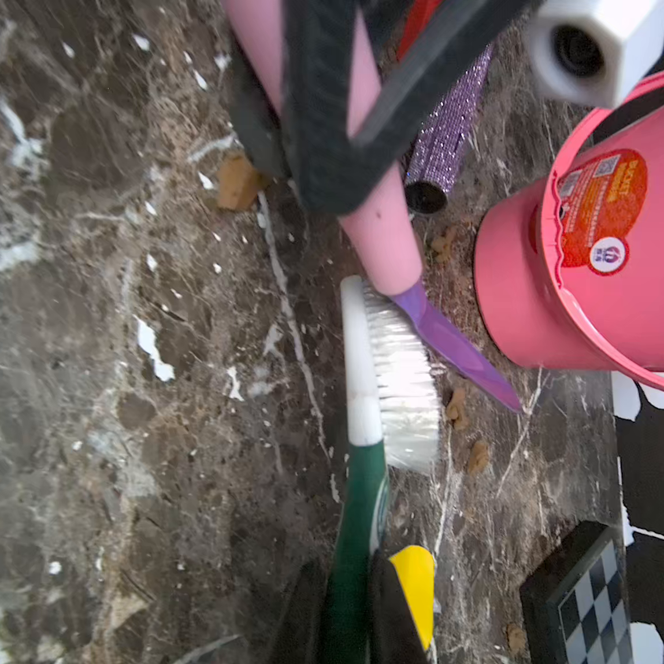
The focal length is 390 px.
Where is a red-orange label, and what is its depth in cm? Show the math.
Location: (601, 191)
Edges: (602, 155), (602, 274)
Size in the image = 274 - 155 = 119 px
Physical size ≈ 7.9 cm
Depth = focal length · physical size / size in the image = 390 · 7.9 / 119 = 25.9 cm
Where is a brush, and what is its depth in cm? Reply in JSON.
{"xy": [389, 381], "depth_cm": 12.3}
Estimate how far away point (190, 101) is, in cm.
21.5
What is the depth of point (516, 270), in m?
0.310
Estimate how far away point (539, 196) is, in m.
0.311
